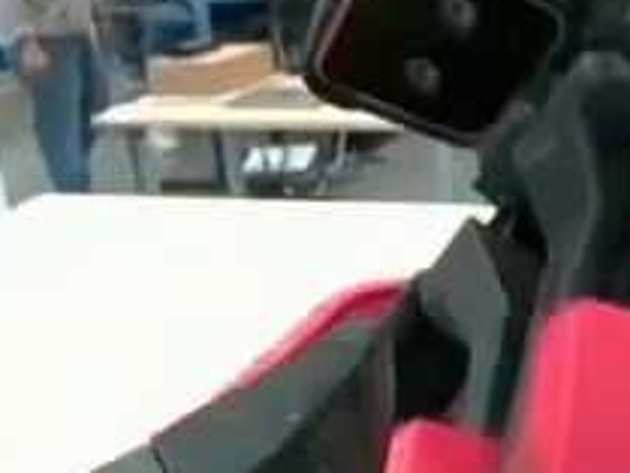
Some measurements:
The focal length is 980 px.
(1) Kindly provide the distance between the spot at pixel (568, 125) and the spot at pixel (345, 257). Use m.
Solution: 1.008 m
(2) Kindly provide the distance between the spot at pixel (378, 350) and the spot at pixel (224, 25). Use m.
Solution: 4.270 m
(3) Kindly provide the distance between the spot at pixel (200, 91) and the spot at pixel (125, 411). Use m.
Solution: 2.215 m
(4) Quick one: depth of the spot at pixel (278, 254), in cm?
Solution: 121.9 cm or so.
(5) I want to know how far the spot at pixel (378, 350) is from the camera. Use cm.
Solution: Looks like 10.4 cm.
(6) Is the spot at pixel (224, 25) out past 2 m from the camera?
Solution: Yes
